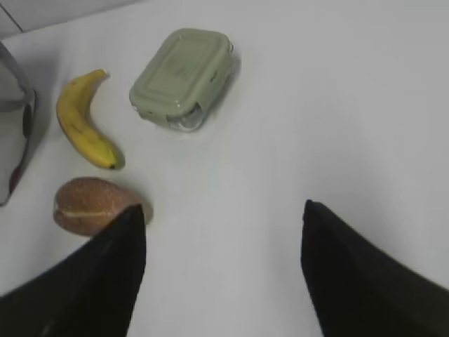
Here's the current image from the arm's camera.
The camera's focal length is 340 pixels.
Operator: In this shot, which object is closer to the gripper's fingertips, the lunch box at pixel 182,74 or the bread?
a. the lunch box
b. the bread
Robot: b
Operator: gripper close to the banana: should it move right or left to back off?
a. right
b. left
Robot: a
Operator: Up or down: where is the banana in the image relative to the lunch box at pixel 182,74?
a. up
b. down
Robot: b
